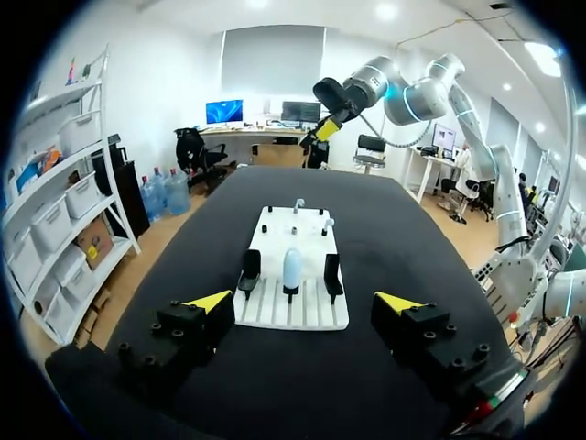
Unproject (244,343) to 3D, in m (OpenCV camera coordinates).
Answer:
(-0.072, 0.148, 0.198)

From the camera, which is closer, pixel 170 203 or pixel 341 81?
pixel 170 203

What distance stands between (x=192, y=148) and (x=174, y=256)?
6.426ft

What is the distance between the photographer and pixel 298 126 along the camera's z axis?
2382 millimetres

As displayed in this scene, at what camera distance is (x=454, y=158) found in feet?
7.057

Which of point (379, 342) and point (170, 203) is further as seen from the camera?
point (170, 203)

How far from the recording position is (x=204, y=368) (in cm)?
15.8

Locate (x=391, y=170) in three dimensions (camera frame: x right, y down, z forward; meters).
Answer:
(1.378, -0.815, 2.684)

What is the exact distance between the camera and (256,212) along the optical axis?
1.505 ft

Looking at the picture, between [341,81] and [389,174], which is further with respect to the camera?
[389,174]

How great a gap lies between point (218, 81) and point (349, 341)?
3.266 m

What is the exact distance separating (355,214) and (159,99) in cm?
252.7

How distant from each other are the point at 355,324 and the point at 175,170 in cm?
204.7

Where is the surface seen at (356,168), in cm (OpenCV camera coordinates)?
(83.0, -84.7, 278.4)

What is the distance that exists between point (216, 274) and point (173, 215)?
6.213 ft

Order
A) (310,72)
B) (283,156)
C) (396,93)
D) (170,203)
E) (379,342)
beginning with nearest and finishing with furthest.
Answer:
1. (379,342)
2. (396,93)
3. (283,156)
4. (170,203)
5. (310,72)

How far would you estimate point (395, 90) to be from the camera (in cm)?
36.1

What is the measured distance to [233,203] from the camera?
0.487m

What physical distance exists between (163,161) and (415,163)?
139.09 inches

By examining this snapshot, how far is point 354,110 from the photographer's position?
1.036 feet

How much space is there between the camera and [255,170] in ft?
2.383

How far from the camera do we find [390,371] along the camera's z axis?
0.543 ft

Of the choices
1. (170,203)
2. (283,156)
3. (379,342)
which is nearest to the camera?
(379,342)
